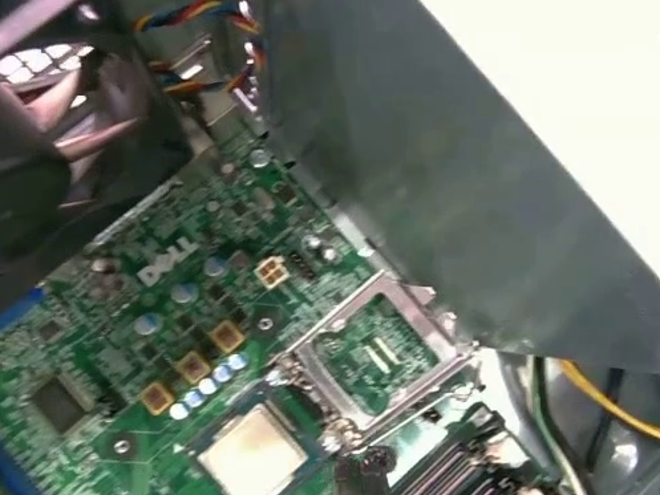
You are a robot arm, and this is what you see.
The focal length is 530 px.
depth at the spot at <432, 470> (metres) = 0.215
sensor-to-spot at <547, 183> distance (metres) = 0.096
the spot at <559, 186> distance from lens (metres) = 0.093
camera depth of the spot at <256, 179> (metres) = 0.227
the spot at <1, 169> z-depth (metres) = 0.109
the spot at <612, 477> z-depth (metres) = 0.234
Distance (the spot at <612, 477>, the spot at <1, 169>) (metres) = 0.263
